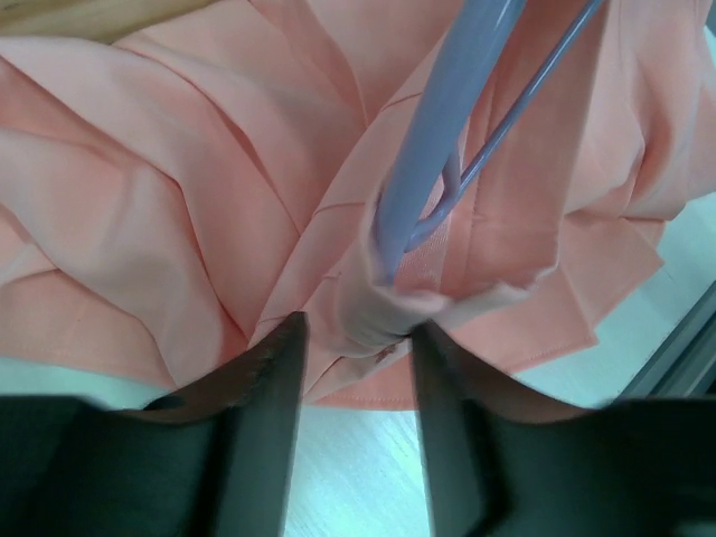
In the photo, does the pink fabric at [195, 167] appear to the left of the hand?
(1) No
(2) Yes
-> 2
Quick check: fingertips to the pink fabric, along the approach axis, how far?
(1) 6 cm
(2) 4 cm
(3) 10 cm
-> 3
